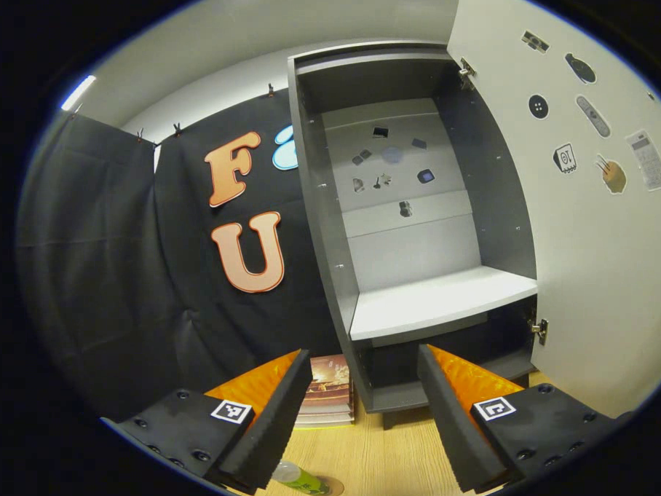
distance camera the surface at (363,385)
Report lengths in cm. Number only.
34.1
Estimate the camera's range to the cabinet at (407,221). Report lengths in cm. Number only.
59.5
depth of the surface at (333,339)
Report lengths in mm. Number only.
844
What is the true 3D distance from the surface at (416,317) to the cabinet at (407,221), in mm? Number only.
347
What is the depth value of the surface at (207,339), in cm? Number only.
90.3
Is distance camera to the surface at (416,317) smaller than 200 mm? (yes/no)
No
